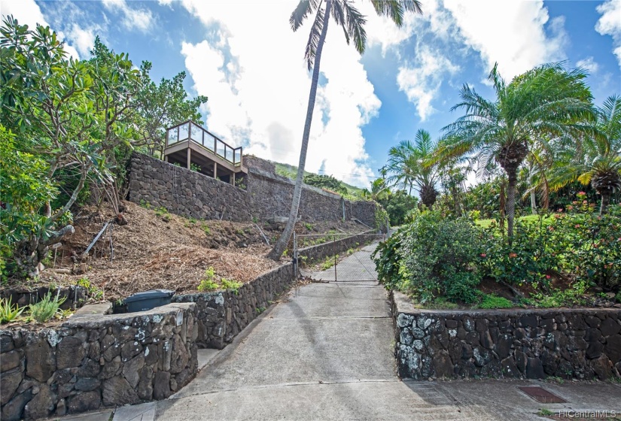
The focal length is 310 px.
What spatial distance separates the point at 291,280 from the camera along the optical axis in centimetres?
963

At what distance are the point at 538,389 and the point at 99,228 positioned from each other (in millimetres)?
8795

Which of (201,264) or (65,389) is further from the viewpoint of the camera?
(201,264)

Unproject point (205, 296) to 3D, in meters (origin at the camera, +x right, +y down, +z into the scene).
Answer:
(-1.72, 1.41, 5.01)

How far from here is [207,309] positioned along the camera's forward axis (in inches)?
197

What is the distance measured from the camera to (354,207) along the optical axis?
24.7m

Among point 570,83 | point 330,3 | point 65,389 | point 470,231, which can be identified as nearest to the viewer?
point 65,389

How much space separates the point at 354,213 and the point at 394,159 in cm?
905

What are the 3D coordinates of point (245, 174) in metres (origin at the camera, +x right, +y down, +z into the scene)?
(-3.31, -1.87, 15.66)

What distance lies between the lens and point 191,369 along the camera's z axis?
4113 millimetres

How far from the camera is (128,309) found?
4.46 meters

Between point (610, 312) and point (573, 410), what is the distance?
1.90 m

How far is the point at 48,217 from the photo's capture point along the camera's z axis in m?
5.05

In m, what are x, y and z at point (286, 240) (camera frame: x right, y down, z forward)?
(-0.77, 0.95, 9.74)

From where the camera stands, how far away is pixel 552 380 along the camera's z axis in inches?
167

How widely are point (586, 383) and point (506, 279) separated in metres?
1.65

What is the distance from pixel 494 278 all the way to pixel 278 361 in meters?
3.95

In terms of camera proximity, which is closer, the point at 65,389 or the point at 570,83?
the point at 65,389

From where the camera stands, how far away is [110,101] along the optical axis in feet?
21.3

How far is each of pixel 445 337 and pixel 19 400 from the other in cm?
504

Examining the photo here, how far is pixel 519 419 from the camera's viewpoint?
3.28 m

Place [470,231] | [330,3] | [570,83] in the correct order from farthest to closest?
[330,3], [570,83], [470,231]

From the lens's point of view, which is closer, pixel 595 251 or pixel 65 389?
pixel 65 389
